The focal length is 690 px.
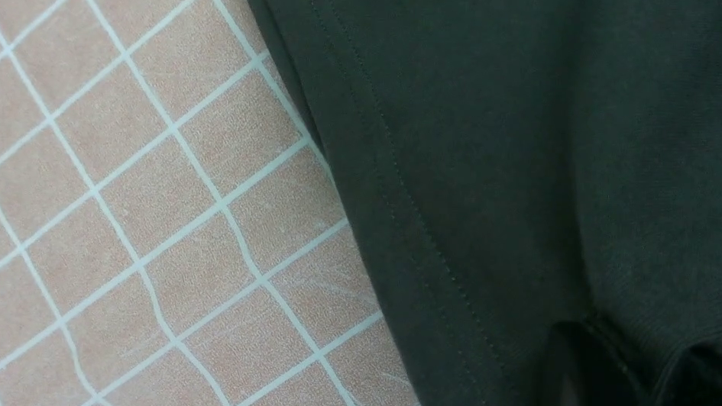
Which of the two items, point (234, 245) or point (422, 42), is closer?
point (422, 42)

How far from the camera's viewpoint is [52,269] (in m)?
0.317

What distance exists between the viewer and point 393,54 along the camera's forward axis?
26.7cm

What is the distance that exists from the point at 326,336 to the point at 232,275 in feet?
0.158

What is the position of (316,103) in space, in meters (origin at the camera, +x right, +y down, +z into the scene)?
(-0.017, -0.039, 0.271)

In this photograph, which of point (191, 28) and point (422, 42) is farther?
point (191, 28)

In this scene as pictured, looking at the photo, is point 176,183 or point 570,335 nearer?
point 570,335

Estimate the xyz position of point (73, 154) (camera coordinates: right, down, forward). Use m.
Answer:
(-0.130, -0.022, 0.312)

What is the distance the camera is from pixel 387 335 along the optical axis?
27.9 cm

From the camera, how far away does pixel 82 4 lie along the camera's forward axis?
0.308 meters

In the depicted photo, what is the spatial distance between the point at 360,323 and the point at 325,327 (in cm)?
1.5

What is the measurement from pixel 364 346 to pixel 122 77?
0.158 metres

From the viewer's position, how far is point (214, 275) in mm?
297

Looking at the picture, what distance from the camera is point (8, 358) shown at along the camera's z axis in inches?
12.78

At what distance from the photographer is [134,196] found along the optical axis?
305mm

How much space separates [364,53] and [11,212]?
0.600 feet

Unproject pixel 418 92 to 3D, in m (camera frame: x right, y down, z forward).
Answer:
(0.022, -0.042, 0.261)

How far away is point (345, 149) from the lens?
0.264m

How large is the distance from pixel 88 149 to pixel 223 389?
0.123m

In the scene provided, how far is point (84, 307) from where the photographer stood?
1.028 feet

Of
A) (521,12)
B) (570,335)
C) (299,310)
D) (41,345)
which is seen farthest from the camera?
(41,345)

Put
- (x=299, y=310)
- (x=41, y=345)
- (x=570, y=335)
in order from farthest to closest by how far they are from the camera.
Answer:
(x=41, y=345) > (x=299, y=310) > (x=570, y=335)

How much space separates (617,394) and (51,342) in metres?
0.290
